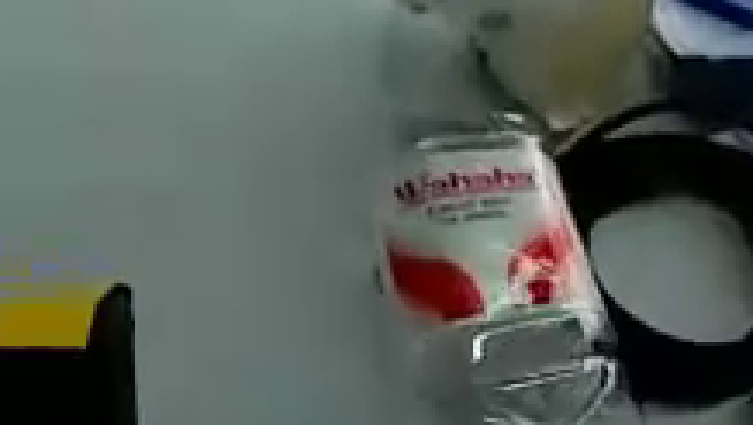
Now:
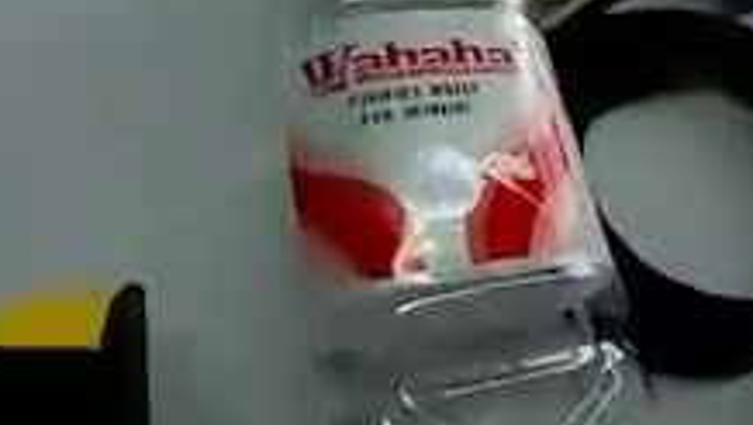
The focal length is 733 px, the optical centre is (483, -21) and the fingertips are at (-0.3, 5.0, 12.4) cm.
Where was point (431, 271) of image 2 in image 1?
[487, 313]
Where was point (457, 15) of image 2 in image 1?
[494, 153]
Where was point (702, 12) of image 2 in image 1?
[680, 134]
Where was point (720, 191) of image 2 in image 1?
[693, 267]
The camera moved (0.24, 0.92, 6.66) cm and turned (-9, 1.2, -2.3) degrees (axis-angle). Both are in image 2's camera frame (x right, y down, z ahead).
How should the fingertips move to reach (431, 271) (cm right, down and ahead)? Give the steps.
Match in image 1: (487, 313)
Lens distortion: too large to triangulate
Depth ≈ 10.0 cm
Right of the camera ≈ -0.8 cm
Down from the camera ≈ 4.2 cm
Offset = (right, down, depth) − fingertips = (-0.8, 4.2, 10.0) − (-0.3, 5.0, 12.4) = (-0.5, -0.8, -2.4) cm
Is that point where the fingertips would close? yes
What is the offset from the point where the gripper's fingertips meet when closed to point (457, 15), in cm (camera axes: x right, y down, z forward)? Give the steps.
Match in image 1: (494, 153)
Lens distortion: too large to triangulate
Depth ≈ 13.1 cm
Right of the camera = (x − centre x) × depth ÷ focal length = (457 − 483) × 13.1 ÷ 733 = -0.5 cm
Down from the camera = (y − centre y) × depth ÷ focal length = (15 − (-21)) × 13.1 ÷ 733 = 0.6 cm
Offset = (right, down, depth) − fingertips = (-0.5, 0.6, 13.1) − (-0.3, 5.0, 12.4) = (-0.2, -4.4, 0.7) cm
Is that point where the fingertips would close? no
